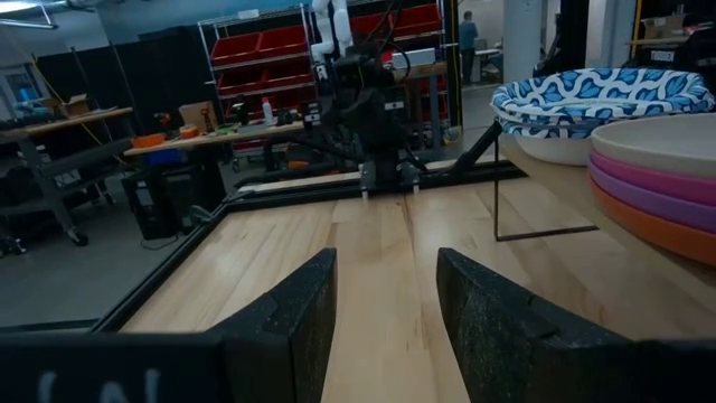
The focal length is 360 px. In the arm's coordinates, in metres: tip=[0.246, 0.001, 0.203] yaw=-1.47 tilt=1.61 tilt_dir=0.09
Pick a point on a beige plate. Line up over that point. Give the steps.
Beige plate: at (665, 155)
Spot straight below the gripper: below the picture
Offset right in the picture ≈ 0.136 m
Offset up in the picture ≈ 0.070 m
Picture right, in the arm's axes = (cos(yaw), sin(yaw)) = (cos(-1.47), sin(-1.47)) = (0.101, -0.995)
Picture up, in the arm's axes = (-sin(yaw), cos(yaw)) = (0.995, 0.101)
Move = offset right × picture right + offset up × picture up = 0.136 × (0.101, -0.995) + 0.070 × (0.995, 0.101) = (0.083, -0.128) m
New position = tip + move = (0.246, 0.001) + (0.083, -0.128) = (0.329, -0.127) m
Length of the move = √(0.083² + (-0.128)²) = 0.153 m
Lined up to begin with (within 0.02 m)? 0.153 ≥ 0.02, so no
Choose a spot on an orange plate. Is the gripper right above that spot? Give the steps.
Orange plate: at (687, 241)
Spot straight below the gripper: below the picture
Offset right in the picture ≈ 0.144 m
Offset up in the picture ≈ 0.060 m
Picture right, in the arm's axes = (cos(yaw), sin(yaw)) = (cos(-1.47), sin(-1.47)) = (0.101, -0.995)
Picture up, in the arm's axes = (-sin(yaw), cos(yaw)) = (0.995, 0.101)
Move = offset right × picture right + offset up × picture up = 0.144 × (0.101, -0.995) + 0.060 × (0.995, 0.101) = (0.074, -0.137) m
New position = tip + move = (0.246, 0.001) + (0.074, -0.137) = (0.320, -0.136) m
Length of the move = √(0.074² + (-0.137)²) = 0.156 m
Lined up (within 0.02 m)? 0.156 ≥ 0.02, so no
